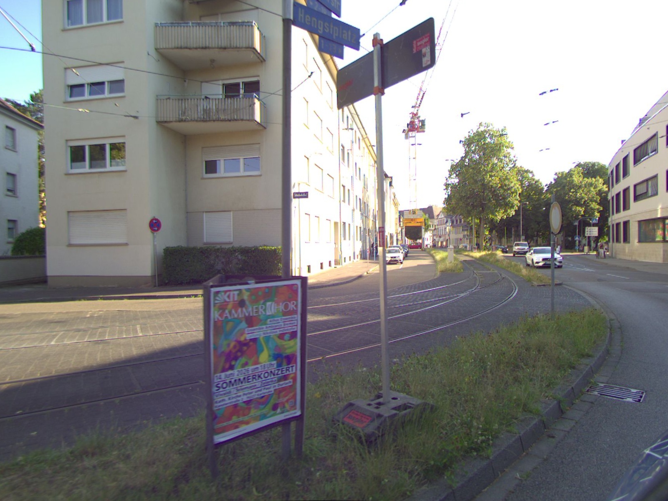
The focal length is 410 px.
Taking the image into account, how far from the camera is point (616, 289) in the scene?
48.0ft

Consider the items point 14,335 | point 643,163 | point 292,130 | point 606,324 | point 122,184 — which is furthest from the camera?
point 643,163

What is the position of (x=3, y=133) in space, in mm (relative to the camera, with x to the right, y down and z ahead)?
(-20860, -7086, 25592)

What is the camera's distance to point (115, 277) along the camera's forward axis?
17391mm

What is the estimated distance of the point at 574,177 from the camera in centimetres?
7925

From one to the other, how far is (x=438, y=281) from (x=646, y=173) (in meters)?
27.4

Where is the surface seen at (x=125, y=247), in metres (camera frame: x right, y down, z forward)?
(-8.77, -0.14, 17.24)

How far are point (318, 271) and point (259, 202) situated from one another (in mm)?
6660

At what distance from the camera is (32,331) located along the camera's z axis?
28.0ft

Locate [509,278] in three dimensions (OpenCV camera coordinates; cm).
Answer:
(800, 124, 1913)

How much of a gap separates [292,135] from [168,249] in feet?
52.2

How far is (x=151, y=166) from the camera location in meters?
17.2

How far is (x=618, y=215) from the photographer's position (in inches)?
1796

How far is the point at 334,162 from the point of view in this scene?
96.6ft

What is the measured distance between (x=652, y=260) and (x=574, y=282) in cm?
2024

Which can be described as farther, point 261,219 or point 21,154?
point 21,154

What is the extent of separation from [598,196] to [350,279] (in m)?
78.4

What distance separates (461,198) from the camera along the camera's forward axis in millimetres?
53937

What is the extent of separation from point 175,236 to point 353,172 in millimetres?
23298

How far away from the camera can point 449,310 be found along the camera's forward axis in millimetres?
10623

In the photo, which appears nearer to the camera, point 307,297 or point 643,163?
point 307,297

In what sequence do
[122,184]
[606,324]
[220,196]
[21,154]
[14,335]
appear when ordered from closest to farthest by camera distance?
1. [606,324]
2. [14,335]
3. [122,184]
4. [220,196]
5. [21,154]

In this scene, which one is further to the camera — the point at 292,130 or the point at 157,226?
the point at 157,226
